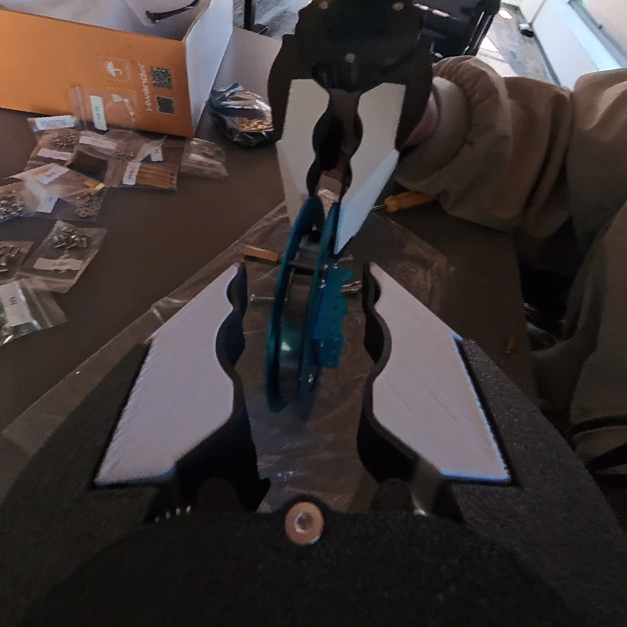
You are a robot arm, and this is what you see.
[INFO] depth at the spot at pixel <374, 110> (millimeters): 186
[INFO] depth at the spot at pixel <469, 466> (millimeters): 65
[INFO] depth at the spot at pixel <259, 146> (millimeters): 374
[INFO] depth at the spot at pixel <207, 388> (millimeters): 79
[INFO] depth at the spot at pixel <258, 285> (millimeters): 273
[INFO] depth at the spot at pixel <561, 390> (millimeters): 306
